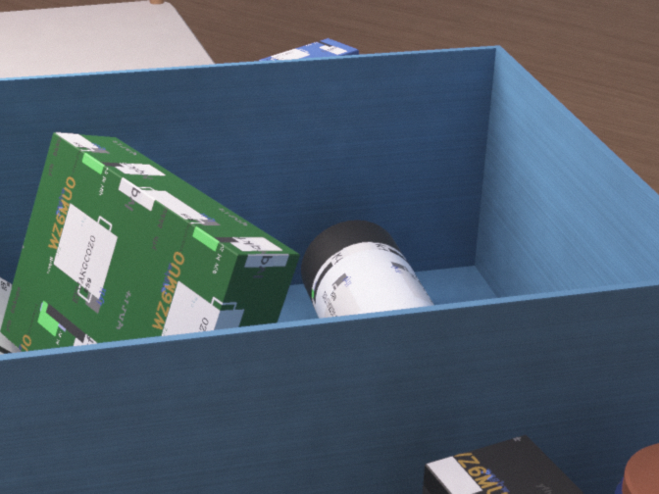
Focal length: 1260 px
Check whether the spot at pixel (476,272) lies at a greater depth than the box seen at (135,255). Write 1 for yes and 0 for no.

1

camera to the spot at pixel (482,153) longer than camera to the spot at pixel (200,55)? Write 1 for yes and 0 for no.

0

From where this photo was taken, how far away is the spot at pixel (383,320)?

70.3 centimeters.

